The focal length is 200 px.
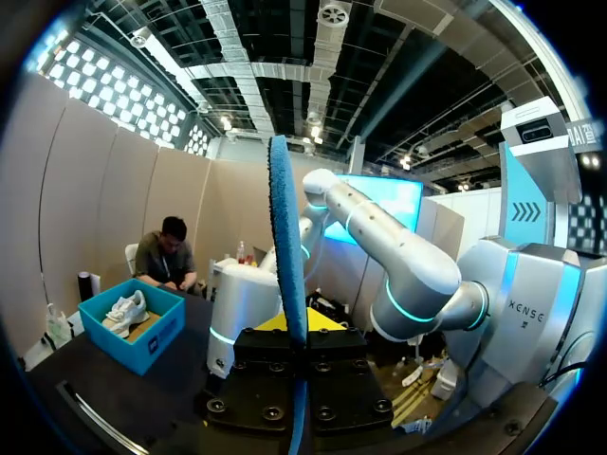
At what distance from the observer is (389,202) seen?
1.61m

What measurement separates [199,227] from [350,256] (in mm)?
1985

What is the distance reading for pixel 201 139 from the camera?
6.55 m

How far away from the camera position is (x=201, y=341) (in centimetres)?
64.4

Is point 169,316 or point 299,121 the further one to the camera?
point 299,121

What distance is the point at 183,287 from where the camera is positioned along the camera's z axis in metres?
1.35

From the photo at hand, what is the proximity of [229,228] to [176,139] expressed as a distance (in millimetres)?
5326

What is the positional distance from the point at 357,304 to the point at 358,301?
41mm

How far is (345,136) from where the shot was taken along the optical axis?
6120mm

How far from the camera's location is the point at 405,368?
157.4 cm

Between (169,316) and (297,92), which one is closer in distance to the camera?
(169,316)

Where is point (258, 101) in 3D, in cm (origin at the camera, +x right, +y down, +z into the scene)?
(-118.3, -355.0, 455.2)

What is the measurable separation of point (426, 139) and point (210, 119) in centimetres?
747.6

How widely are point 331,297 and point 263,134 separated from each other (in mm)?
6315

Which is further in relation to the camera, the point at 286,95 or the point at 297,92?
the point at 286,95

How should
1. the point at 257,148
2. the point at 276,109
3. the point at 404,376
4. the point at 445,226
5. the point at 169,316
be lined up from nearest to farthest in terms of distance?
1. the point at 169,316
2. the point at 404,376
3. the point at 445,226
4. the point at 276,109
5. the point at 257,148

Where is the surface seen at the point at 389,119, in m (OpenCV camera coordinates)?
(2.466, -3.162, 4.631)

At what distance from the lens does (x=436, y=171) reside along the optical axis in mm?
5699

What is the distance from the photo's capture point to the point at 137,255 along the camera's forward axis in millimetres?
1163

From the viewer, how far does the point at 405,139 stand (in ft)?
16.60

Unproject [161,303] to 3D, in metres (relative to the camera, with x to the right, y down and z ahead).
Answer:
(-0.611, 0.313, 0.678)

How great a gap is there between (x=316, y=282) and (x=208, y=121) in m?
7.31

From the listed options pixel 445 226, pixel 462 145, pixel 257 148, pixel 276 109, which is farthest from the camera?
pixel 257 148
